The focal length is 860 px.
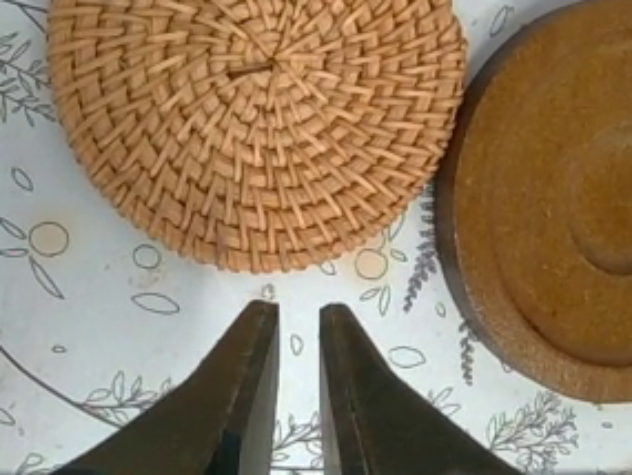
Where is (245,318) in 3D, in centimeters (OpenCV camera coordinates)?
(-1.1, 1.2, 13.4)

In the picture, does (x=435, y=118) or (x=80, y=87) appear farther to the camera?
(x=435, y=118)

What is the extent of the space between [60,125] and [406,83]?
0.267 feet

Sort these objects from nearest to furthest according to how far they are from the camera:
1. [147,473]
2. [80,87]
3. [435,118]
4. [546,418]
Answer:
[147,473]
[80,87]
[435,118]
[546,418]

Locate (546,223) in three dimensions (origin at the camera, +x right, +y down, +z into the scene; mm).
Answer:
(60, -4, 223)

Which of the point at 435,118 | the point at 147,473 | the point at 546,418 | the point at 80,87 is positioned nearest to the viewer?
the point at 147,473

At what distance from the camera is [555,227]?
0.736ft

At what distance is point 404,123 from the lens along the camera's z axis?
20.9 cm

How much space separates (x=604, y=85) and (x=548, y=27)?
0.078 ft

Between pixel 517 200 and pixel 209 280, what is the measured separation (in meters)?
0.080

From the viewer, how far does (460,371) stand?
23.0 centimetres

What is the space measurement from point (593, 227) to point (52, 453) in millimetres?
148

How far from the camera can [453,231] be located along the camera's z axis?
214 mm

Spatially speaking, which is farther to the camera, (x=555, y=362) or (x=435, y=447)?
(x=555, y=362)

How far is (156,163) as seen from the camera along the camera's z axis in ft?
0.631

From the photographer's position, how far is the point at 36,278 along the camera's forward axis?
194 mm

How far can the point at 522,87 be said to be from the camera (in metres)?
0.213

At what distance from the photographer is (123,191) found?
0.191 metres

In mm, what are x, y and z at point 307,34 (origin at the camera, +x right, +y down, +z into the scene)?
(-2, -47, 200)

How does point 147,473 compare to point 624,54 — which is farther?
point 624,54

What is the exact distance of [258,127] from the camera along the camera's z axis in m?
0.199

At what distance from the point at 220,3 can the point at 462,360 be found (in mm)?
111

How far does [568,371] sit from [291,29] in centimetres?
11.5
